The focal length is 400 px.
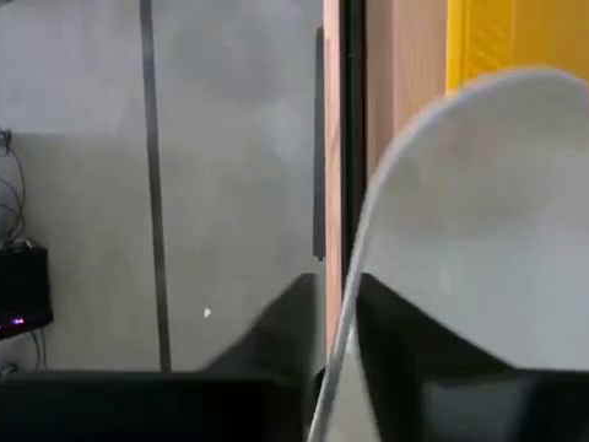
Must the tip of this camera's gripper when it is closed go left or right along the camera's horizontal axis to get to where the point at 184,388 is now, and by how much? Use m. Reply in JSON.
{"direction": "left", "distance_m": 0.022}

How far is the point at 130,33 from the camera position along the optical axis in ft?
5.731

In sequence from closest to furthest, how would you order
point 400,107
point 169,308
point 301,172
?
point 400,107 < point 301,172 < point 169,308

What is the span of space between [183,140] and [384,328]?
169.6 cm

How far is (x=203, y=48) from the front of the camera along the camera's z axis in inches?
60.90

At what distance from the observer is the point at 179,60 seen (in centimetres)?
161.7

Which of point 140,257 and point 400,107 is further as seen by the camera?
point 140,257

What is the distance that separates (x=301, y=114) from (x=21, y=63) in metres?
1.816

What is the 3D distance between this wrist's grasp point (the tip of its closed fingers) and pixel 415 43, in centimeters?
28.6

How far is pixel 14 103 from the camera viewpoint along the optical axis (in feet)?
7.513

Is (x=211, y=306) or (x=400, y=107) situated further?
(x=211, y=306)

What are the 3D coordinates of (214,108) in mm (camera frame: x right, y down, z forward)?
(-311, -436, 1554)

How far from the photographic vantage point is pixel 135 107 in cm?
179.3

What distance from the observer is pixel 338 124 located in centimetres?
35.1

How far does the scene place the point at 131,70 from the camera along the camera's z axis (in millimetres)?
1772

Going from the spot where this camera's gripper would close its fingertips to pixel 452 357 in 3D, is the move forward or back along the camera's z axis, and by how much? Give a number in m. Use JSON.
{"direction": "back", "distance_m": 0.048}

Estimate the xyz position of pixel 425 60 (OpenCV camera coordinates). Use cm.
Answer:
(10.7, -13.0, 32.1)

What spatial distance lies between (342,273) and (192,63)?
147.5cm

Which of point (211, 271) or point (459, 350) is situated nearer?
point (459, 350)

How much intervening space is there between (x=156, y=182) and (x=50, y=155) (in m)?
0.840

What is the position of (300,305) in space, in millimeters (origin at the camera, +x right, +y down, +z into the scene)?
(1, 18, 83)

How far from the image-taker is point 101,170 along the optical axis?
1.974 m

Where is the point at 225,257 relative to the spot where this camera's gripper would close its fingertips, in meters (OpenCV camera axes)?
(-0.291, 0.126, 1.502)

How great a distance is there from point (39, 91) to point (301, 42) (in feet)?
5.341

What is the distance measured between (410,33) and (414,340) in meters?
0.323

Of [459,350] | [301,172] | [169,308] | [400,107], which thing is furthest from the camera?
[169,308]

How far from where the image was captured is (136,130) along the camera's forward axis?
180.8 centimetres
